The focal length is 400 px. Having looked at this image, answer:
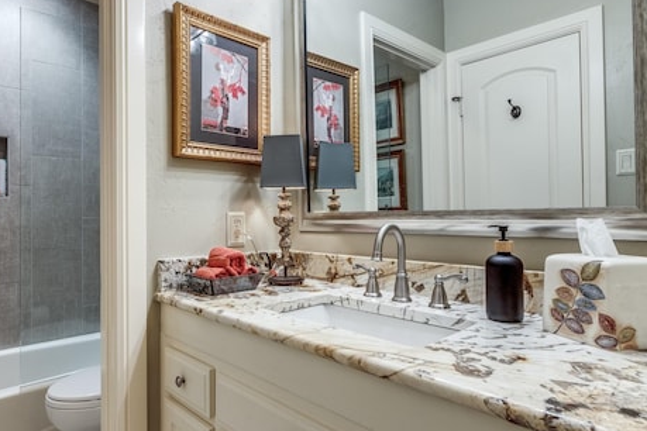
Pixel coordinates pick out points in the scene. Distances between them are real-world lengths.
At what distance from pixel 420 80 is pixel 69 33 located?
2335 millimetres

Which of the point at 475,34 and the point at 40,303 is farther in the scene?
the point at 40,303

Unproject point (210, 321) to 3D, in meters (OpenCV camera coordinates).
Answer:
(-0.29, 0.27, 1.01)

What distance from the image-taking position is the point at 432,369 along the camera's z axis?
0.62 meters

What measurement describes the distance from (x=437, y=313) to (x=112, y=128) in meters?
1.04

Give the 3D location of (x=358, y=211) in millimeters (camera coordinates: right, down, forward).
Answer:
(116, -13, 1434)

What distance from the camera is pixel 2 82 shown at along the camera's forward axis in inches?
83.0

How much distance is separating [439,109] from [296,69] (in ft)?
2.06

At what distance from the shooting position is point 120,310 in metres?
1.13

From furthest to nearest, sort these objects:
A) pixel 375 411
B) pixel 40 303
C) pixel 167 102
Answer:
pixel 40 303, pixel 167 102, pixel 375 411

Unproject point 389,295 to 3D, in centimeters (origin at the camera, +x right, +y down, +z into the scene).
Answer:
(19, 24, 122)

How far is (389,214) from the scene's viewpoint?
133 centimetres

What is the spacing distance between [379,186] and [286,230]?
1.17ft

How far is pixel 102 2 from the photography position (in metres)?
1.18

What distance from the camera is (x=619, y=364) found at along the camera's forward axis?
2.22 feet

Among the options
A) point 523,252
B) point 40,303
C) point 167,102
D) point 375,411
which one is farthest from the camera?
point 40,303

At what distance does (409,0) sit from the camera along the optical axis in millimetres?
1302

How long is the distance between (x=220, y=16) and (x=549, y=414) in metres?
1.45

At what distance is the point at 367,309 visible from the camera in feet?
3.77

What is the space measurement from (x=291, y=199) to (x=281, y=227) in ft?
0.53

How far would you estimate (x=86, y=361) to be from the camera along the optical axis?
2355 mm

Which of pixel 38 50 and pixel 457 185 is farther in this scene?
pixel 38 50

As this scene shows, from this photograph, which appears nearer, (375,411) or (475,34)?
(375,411)
